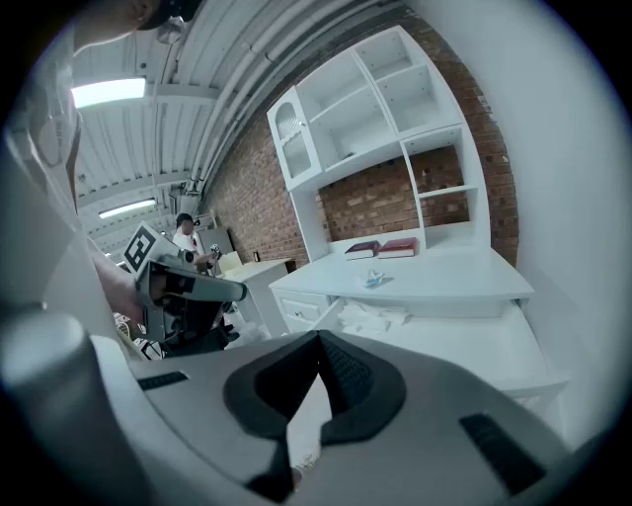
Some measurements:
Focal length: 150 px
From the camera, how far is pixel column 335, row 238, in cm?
Close to 122.4 centimeters.
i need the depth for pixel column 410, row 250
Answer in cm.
59.5 centimeters from the camera.
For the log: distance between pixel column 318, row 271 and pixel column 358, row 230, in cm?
49.2 centimeters or so.
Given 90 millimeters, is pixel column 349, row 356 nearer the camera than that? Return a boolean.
true
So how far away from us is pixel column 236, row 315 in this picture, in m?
Roughly 2.200 meters.
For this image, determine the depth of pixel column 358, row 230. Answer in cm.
Depth: 107.4 centimeters.
